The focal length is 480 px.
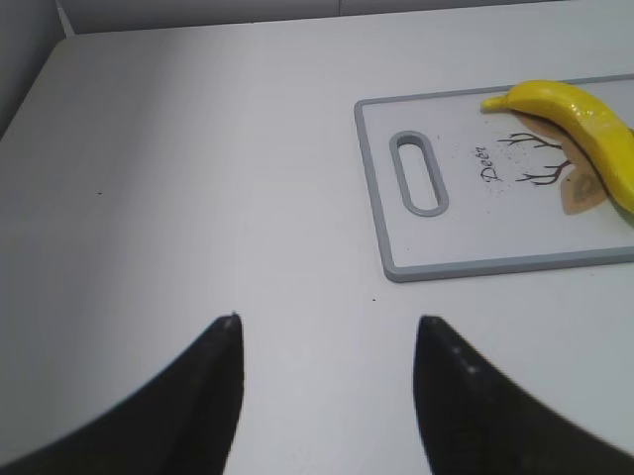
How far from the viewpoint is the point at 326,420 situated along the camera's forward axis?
32.5 centimetres

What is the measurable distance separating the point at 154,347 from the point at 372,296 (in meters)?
0.170

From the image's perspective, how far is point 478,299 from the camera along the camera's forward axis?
1.231 ft

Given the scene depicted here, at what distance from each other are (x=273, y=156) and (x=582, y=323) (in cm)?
30.4

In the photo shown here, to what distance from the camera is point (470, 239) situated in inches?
15.84

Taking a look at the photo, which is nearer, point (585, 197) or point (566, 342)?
point (566, 342)

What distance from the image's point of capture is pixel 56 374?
356 mm

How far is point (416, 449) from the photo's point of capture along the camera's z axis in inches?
12.22

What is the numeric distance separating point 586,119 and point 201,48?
447 millimetres

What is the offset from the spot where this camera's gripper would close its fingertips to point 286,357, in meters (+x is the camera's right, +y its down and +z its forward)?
(-0.026, 0.065, 0.234)

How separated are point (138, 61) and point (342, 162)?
314mm

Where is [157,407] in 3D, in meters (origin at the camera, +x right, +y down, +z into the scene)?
(-0.026, 0.029, 0.078)

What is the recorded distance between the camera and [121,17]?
687 mm

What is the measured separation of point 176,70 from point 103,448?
58.5 cm

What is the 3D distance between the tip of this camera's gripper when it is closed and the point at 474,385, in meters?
0.043

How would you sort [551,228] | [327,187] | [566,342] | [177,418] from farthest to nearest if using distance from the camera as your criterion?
[327,187] > [551,228] > [566,342] > [177,418]

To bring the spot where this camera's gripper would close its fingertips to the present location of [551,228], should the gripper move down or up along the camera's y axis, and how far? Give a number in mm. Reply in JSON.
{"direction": "up", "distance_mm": 28}

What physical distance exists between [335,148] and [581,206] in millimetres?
227

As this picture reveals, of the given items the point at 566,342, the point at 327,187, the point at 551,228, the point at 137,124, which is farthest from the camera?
the point at 137,124

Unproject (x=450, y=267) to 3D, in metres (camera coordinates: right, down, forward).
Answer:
(0.103, 0.035, 0.384)

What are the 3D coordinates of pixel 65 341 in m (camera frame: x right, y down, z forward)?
(-0.192, 0.090, 0.372)

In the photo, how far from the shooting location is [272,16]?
26.89 inches

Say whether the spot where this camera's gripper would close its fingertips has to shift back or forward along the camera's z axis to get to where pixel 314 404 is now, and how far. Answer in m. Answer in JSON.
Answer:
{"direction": "forward", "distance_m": 0.212}

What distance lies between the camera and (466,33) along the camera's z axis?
1.980ft

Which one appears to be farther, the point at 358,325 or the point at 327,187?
the point at 327,187

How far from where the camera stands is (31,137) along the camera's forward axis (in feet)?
1.731

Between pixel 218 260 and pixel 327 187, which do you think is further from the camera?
pixel 327 187
